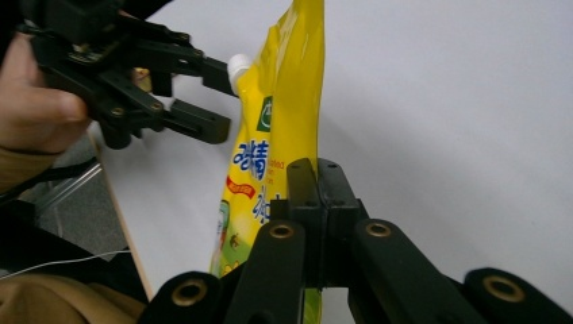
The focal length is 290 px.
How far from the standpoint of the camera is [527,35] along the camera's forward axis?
0.242 meters

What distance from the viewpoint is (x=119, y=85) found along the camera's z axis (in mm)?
187

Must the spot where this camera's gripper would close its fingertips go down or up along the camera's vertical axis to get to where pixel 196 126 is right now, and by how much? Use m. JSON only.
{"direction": "up", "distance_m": 0.030}

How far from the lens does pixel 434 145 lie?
227 mm

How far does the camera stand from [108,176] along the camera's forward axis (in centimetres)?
31.8

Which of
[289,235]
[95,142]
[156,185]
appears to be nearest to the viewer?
[289,235]

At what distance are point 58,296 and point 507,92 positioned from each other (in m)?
0.449

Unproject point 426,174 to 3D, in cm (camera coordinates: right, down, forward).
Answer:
(10.5, 1.0, 22.0)

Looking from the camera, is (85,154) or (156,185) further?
(85,154)

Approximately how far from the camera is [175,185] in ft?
0.935

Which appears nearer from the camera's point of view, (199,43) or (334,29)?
(334,29)

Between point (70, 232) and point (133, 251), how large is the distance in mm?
1227

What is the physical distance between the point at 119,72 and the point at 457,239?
10.48 inches

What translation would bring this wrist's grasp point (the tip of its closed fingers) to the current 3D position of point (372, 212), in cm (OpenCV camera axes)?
(5.6, 3.1, 10.8)

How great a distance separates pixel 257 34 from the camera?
339 millimetres

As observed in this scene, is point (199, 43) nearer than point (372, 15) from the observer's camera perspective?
No

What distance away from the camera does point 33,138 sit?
0.221m

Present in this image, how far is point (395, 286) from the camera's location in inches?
2.15

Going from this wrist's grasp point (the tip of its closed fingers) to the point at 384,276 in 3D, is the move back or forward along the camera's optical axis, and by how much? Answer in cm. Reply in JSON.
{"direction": "back", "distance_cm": 5.5}

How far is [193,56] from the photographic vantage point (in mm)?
223

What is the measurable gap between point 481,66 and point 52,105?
320mm

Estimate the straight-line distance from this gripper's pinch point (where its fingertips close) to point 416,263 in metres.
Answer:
0.057

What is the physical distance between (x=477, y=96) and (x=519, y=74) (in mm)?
36

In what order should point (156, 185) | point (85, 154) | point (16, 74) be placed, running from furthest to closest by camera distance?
point (85, 154) > point (156, 185) > point (16, 74)

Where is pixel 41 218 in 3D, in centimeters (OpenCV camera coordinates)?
(-108.5, 24.9, 129.2)

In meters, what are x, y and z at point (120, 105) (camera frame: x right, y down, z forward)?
(-0.105, -0.036, 0.186)

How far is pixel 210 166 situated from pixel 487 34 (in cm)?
27.5
